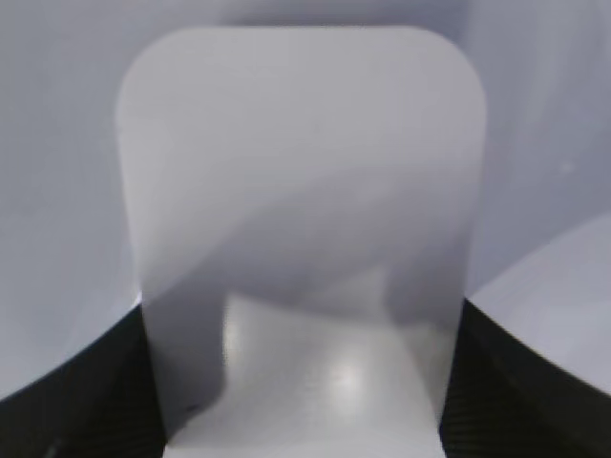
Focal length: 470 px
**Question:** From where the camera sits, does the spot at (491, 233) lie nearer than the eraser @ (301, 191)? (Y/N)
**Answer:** N

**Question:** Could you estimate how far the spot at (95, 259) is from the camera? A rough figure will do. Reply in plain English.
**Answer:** The depth is 13 centimetres.

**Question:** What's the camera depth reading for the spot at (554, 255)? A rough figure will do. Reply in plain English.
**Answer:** It's roughly 14 centimetres from the lens.

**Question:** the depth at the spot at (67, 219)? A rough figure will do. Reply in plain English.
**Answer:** 13 centimetres.

